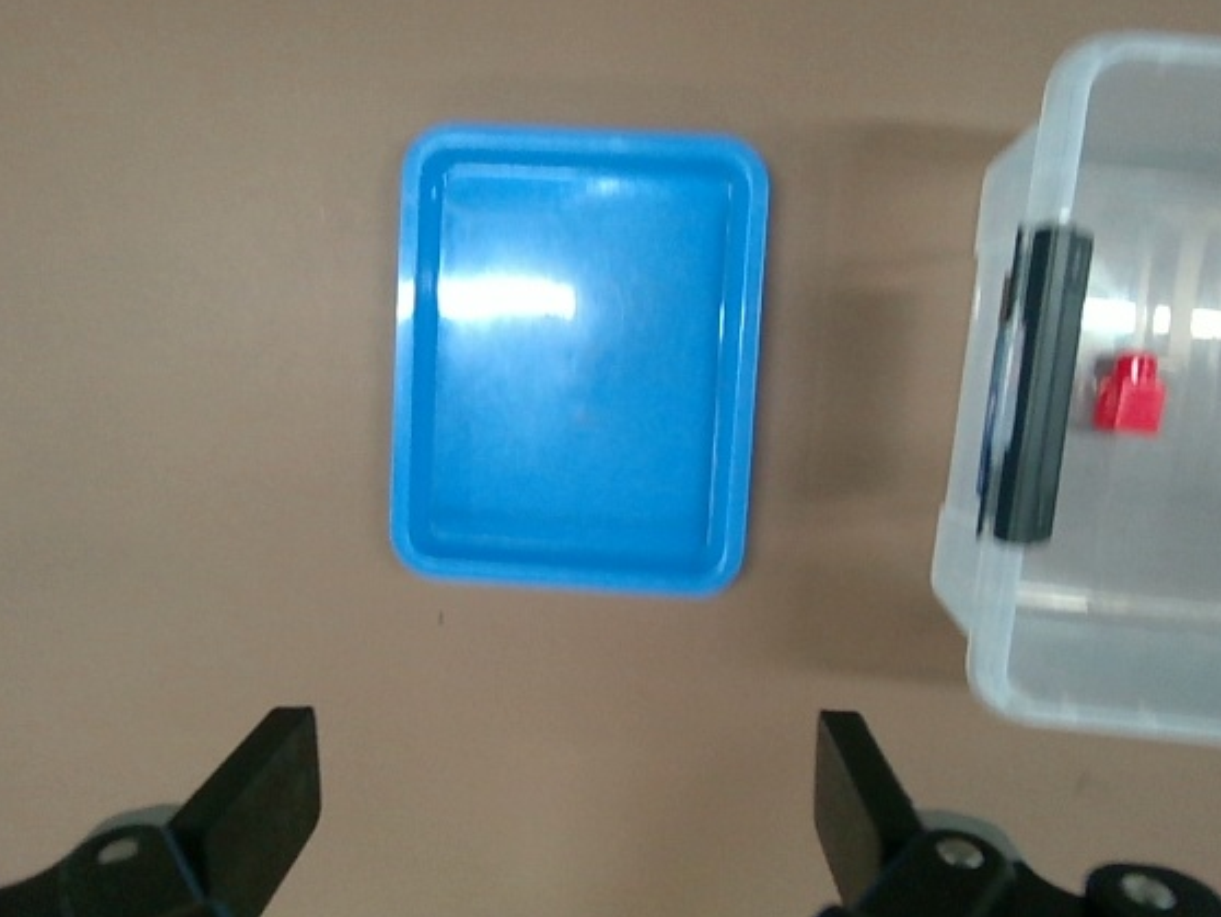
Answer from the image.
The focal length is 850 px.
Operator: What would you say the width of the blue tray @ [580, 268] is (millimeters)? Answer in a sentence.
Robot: Measured across, the blue tray @ [580, 268] comes to 265 mm.
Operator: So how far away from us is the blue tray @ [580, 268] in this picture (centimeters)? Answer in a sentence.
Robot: The estimated depth of the blue tray @ [580, 268] from the camera is 64.0 cm.
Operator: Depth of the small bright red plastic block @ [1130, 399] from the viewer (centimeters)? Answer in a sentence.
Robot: The small bright red plastic block @ [1130, 399] has a depth from the camera of 60.5 cm.
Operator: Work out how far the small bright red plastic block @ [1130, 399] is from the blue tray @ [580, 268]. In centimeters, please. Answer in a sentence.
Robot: The 3D distance between the small bright red plastic block @ [1130, 399] and the blue tray @ [580, 268] comes to 41.0 cm.
